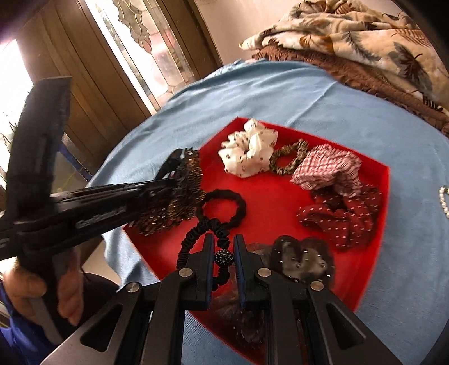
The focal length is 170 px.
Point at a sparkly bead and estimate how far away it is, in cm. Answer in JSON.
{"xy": [223, 257], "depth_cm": 10.6}
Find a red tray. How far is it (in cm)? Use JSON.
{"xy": [273, 199], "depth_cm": 18.8}
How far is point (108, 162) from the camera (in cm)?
38.1
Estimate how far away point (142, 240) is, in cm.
19.3
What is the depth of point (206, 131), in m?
0.325
